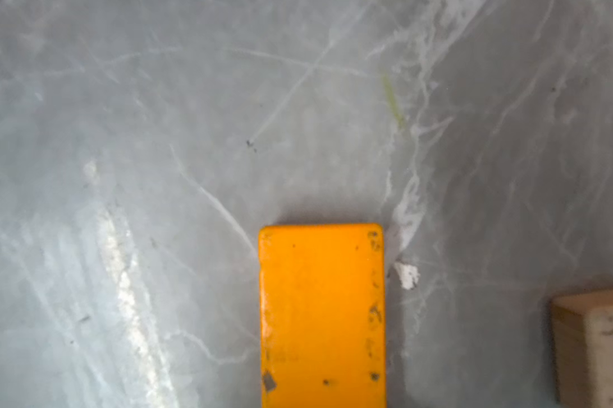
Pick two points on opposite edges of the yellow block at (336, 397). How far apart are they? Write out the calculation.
Actual size ~ 2.8 cm
Endpoints: (262, 399), (385, 397)
Size in the image = sqrt((385 - 262)**2 + (399 - 397)**2) = 123 px
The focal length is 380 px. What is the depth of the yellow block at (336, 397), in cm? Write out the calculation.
Depth = focal length * actual size / size in the image = 380 * 2.8 / 123 = 8.7 cm
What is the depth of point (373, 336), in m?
0.088
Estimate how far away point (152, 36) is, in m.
0.097
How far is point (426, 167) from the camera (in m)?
0.103
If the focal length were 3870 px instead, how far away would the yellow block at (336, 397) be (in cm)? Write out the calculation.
Depth = focal length * actual size / size in the image = 3870 * 2.8 / 123 = 88.1 cm
